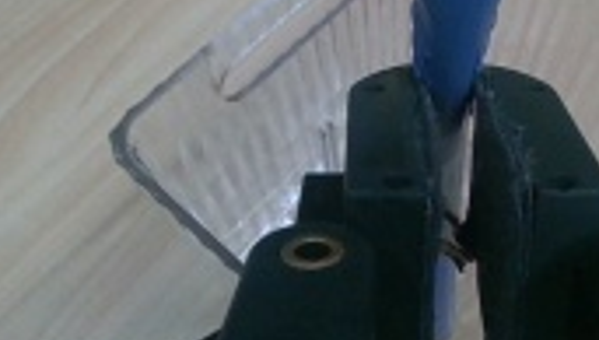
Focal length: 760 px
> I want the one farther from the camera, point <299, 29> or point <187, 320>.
point <187, 320>
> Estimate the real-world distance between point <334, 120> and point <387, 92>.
0.120 meters
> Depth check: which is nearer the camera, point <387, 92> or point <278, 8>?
point <387, 92>
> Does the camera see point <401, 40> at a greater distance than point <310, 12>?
yes
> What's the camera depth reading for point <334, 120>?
0.222 meters
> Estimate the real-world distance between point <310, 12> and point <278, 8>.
0.012 meters
